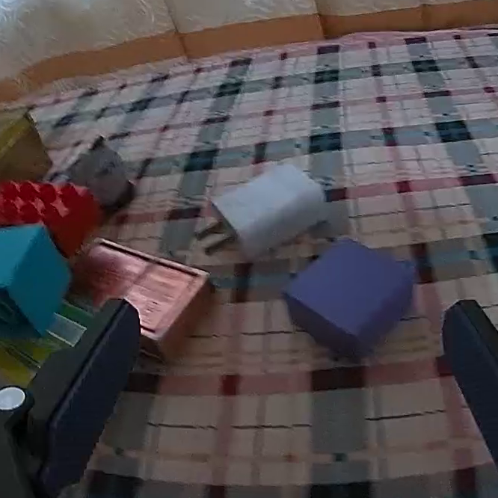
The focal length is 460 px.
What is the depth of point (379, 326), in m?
0.16
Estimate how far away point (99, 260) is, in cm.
21.1
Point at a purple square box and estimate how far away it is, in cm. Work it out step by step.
Pixel: (348, 298)
Edge pixels: (311, 334), (388, 256)
Size in pixels = sqrt((388 - 311)**2 + (334 - 256)**2) = 110 px
True size ~ 4.3 cm
Distance = focal length * true size / size in pixels = 460 * 4.3 / 110 = 18.0 cm
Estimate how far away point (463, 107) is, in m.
0.30
